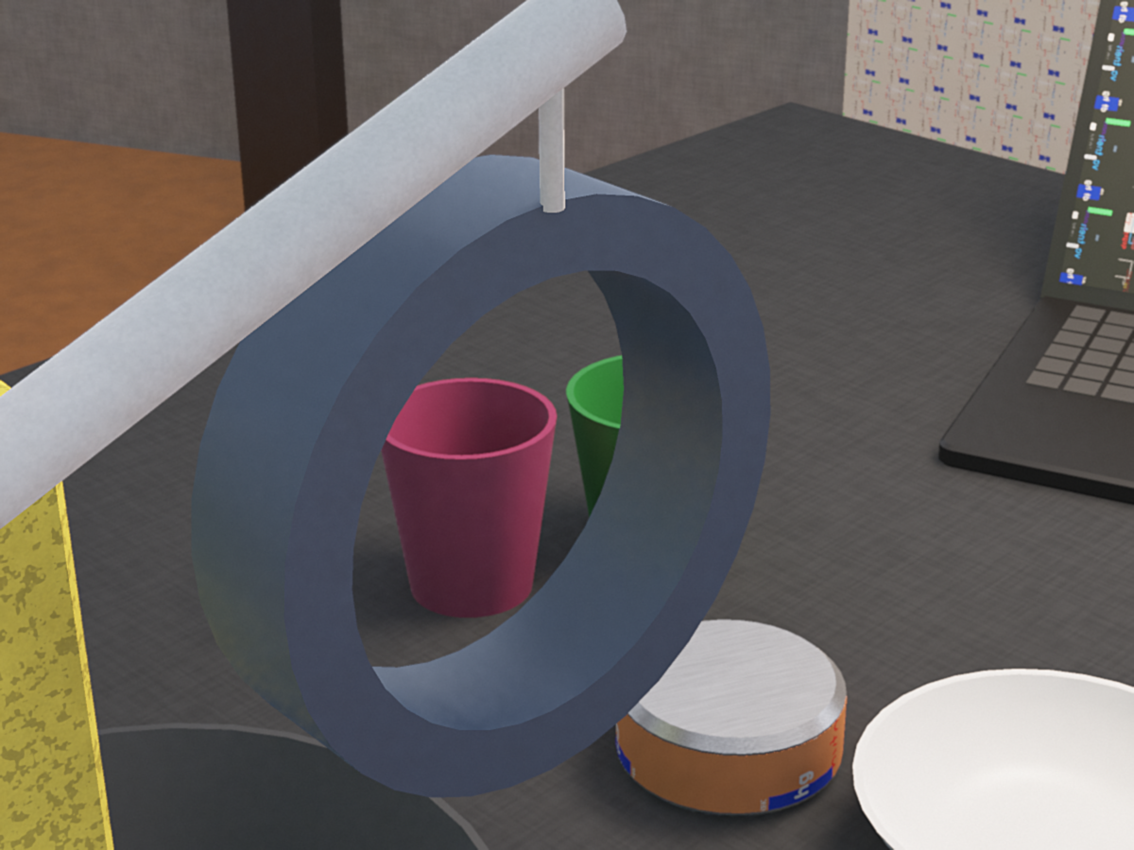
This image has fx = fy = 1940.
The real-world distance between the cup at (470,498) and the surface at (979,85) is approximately one hundred eighty-one centimetres.
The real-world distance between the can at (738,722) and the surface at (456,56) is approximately forty-seven centimetres.
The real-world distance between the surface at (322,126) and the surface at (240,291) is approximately three hundred twenty-four centimetres.
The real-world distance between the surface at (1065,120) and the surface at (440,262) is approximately two hundred twenty-two centimetres.
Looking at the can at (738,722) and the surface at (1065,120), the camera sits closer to the can at (738,722).
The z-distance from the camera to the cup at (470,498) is seventy-nine centimetres.
